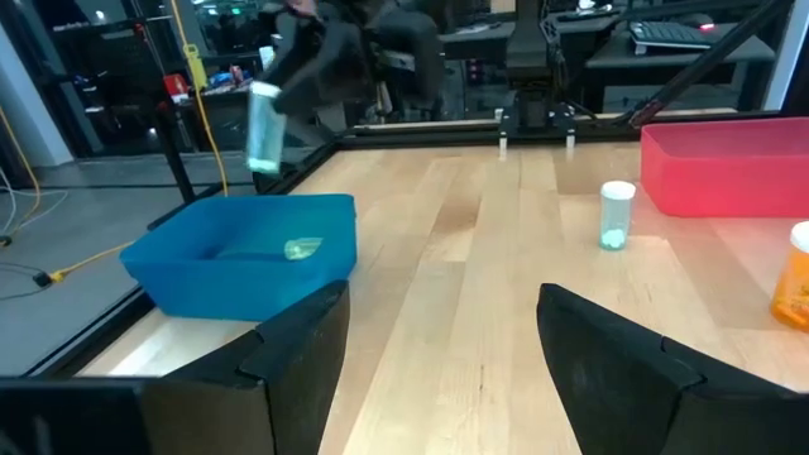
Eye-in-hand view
**What's the distance to the orange bottle near (781, 309) from the camera position?
a: 78.4 cm
b: 47.7 cm
c: 29.1 cm
d: 17.7 cm**
c

**What's the distance to the blue bin near (215, 272) from the camera position?
a: 32.7 cm
b: 15.2 cm**
a

**Width across the blue bin near (215, 272), please.
a: 19.6 cm
b: 9.2 cm**
a

